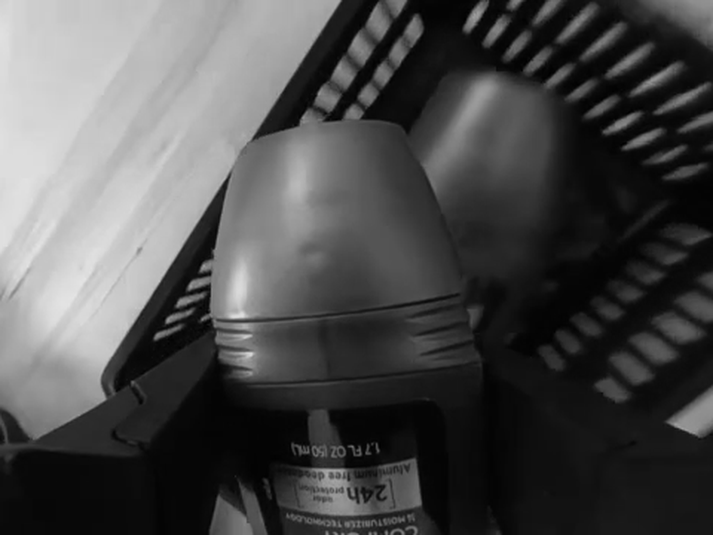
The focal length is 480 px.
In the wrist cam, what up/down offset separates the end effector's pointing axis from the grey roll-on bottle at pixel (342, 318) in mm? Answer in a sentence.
In the eye-in-hand camera, the up/down gap between the gripper's aim and the grey roll-on bottle at pixel (342, 318) is 23mm up.
